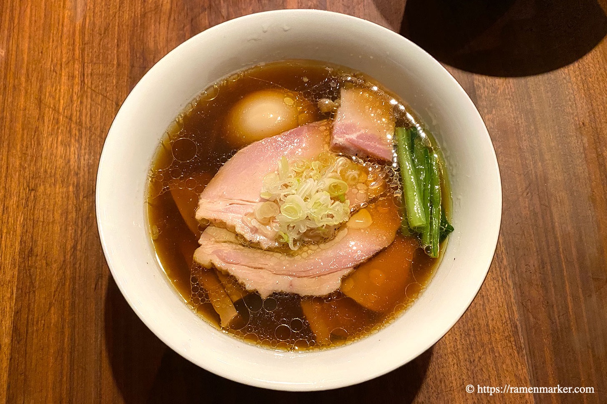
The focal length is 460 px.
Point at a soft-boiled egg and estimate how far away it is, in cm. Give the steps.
Pixel: (266, 115)
Endpoints: (226, 127), (310, 103)
Size in the image = √((310 - 226)² + (127 - 103)²) = 87 px
Actual size ≈ 5.0 cm
Distance from the camera = focal length · actual size / size in the image = 460 · 5.0 / 87 = 26.4 cm
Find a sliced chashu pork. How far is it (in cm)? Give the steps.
Pixel: (305, 260)
Endpoints: (199, 263), (395, 236)
Size in the image = √((395 - 199)² + (263 - 236)²) = 198 px
Actual size ≈ 10.4 cm
Distance from the camera = focal length · actual size / size in the image = 460 · 10.4 / 198 = 24.2 cm
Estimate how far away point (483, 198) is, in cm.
21.9
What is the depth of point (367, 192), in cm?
25.4
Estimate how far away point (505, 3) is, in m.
0.304
